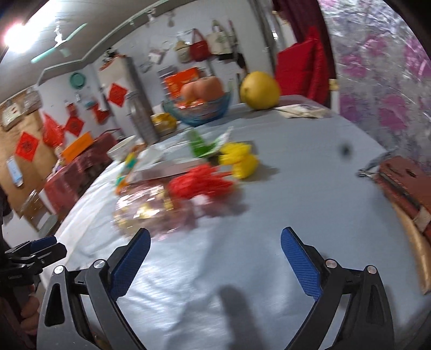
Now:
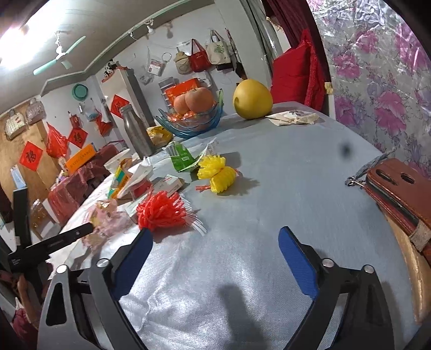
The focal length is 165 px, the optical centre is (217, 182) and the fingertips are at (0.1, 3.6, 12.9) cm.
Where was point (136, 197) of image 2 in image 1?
[150, 184]
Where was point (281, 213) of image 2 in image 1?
[301, 200]
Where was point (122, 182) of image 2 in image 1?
[132, 168]
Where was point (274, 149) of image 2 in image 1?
[288, 140]
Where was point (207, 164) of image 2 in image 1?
[231, 151]
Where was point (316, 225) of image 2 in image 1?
[333, 211]
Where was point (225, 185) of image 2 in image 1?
[249, 172]
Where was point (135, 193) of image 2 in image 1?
[149, 180]
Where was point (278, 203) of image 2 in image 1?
[299, 190]
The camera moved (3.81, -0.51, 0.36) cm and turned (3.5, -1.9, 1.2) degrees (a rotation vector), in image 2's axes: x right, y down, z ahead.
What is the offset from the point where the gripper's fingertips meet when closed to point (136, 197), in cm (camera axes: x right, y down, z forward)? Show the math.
In image 1: (150, 184)
Lens distortion: too large to triangulate
Estimated depth ≈ 25.9 cm
Right of the camera ≈ -14.0 cm
Down from the camera ≈ 2.6 cm
Offset = (right, down, depth) - fingertips = (-14.0, 2.6, 25.9) - (0.1, 3.6, 12.9) = (-14.1, -1.0, 13.0) cm
Is that point where the fingertips would close? no
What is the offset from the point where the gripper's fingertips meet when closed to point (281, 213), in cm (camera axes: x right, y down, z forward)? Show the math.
In image 1: (301, 200)
Lens distortion: too large to triangulate
Estimated depth ≈ 15.4 cm
Right of the camera ≈ 6.4 cm
Down from the camera ≈ 3.0 cm
Offset = (right, down, depth) - fingertips = (6.4, 3.0, 15.4) - (0.1, 3.6, 12.9) = (6.3, -0.6, 2.5) cm
Is that point where the fingertips would close? no
